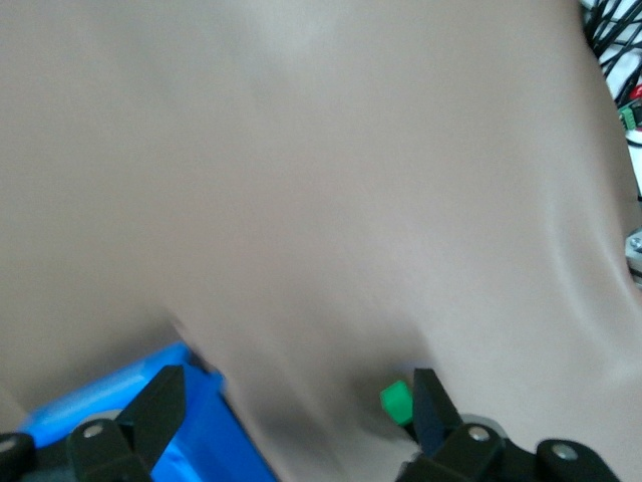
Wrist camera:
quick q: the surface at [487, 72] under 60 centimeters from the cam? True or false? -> True.
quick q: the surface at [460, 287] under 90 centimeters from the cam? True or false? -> True.
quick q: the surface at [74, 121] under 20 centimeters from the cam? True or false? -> False.
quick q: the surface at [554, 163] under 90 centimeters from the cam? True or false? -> True.
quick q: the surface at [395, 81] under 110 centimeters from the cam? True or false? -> True.
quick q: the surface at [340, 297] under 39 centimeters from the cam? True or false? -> False.
